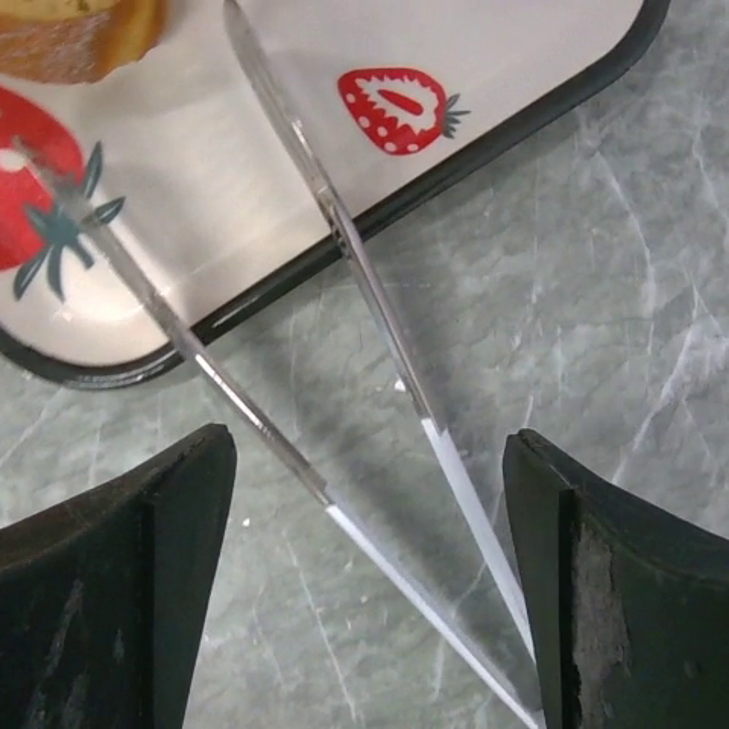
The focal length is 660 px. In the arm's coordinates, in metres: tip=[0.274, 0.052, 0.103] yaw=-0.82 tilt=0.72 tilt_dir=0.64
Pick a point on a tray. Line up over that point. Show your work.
Tray: pixel (470, 69)
Going straight down, the gripper lands at: (355, 371)
Gap right in the picture ≈ 0.041 m
Gap up in the picture ≈ 0.107 m
Picture right, in the arm's axes = (cos(yaw), sin(yaw)) = (cos(-0.82), sin(-0.82)) = (0.682, -0.731)
Picture up, in the arm's axes = (-sin(yaw), cos(yaw)) = (0.731, 0.682)
Move = gap right * picture right + gap up * picture up = 0.041 * (0.682, -0.731) + 0.107 * (0.731, 0.682) = (0.106, 0.043) m
Goal = tip + move = (0.274, 0.052) + (0.106, 0.043) = (0.380, 0.095) m
Length of the move = sqrt(0.106^2 + 0.043^2) = 0.114 m
Lined up before moving (within 0.02 m)? 0.114 >= 0.02, so no
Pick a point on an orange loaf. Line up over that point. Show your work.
Orange loaf: pixel (49, 41)
Going straight down, the gripper lands at: (355, 371)
Gap right in the picture ≈ -0.082 m
Gap up in the picture ≈ 0.098 m
Picture right, in the arm's axes = (cos(yaw), sin(yaw)) = (cos(-0.82), sin(-0.82)) = (0.682, -0.731)
Picture up, in the arm's axes = (-sin(yaw), cos(yaw)) = (0.731, 0.682)
Move = gap right * picture right + gap up * picture up = -0.082 * (0.682, -0.731) + 0.098 * (0.731, 0.682) = (0.016, 0.127) m
Goal = tip + move = (0.274, 0.052) + (0.016, 0.127) = (0.290, 0.179) m
Length of the move = sqrt(0.016^2 + 0.127^2) = 0.128 m
Lined up before moving (within 0.02 m)? 0.128 >= 0.02, so no
